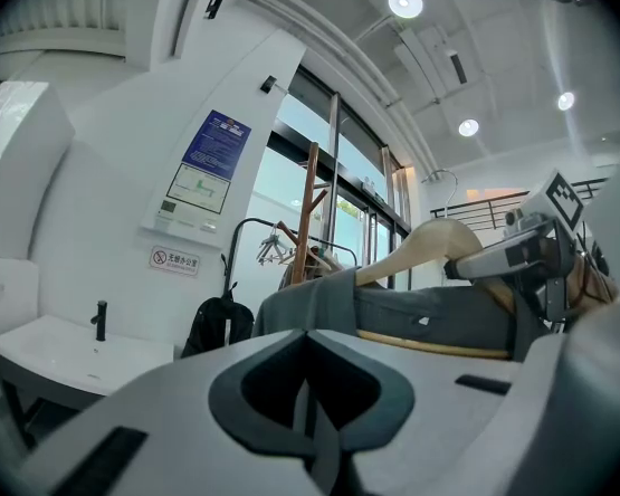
From the camera, how far is the garment at (419, 317)?
=> 0.6 feet
So which is further, pixel (247, 302) or pixel (341, 146)?
=> pixel (341, 146)
how far pixel (225, 259) from the garment at (419, 317)
=> 2.9 feet
